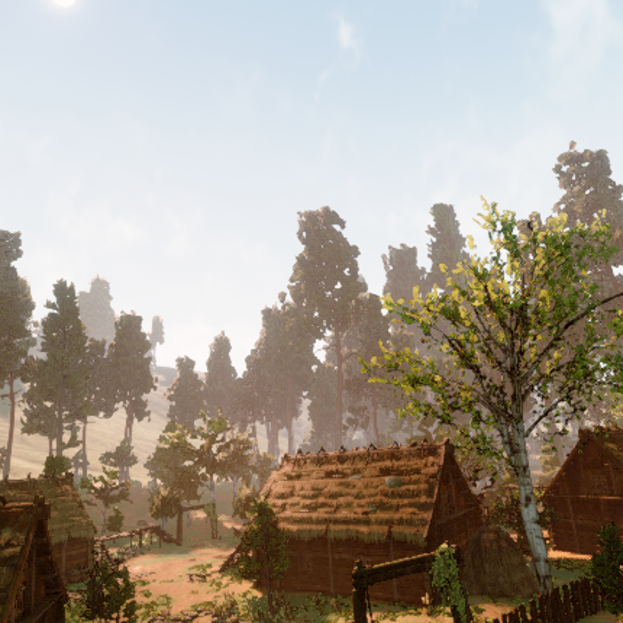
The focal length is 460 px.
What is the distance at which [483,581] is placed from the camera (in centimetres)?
2077

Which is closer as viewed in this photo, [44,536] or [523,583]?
[44,536]

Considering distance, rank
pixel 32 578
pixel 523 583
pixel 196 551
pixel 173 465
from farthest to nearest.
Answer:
pixel 173 465 > pixel 196 551 > pixel 523 583 > pixel 32 578

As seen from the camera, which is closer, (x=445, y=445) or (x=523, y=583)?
(x=523, y=583)

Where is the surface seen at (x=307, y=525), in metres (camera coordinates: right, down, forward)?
(-0.22, 12.95, 26.63)

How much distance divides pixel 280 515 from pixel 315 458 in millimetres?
4729

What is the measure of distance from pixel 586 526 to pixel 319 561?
59.0ft

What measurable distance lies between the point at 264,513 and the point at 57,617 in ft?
36.1

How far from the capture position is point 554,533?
31218 mm

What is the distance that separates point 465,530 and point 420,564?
1649 cm

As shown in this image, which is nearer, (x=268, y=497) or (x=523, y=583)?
(x=523, y=583)

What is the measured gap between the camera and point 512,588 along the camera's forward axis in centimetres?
2024

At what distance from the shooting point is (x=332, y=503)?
88.7ft

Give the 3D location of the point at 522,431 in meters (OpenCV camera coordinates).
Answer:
(8.94, 5.19, 19.28)

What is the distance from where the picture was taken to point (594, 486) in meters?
29.5

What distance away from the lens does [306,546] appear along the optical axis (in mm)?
26511

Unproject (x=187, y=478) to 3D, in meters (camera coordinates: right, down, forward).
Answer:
(-15.93, 21.84, 57.64)

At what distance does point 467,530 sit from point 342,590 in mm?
8334

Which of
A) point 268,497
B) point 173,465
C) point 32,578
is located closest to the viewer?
point 32,578

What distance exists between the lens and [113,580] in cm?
2305

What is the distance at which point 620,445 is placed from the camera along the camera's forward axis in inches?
1154

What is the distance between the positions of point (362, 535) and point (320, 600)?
14.8 ft

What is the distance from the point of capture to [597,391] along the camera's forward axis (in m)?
68.2
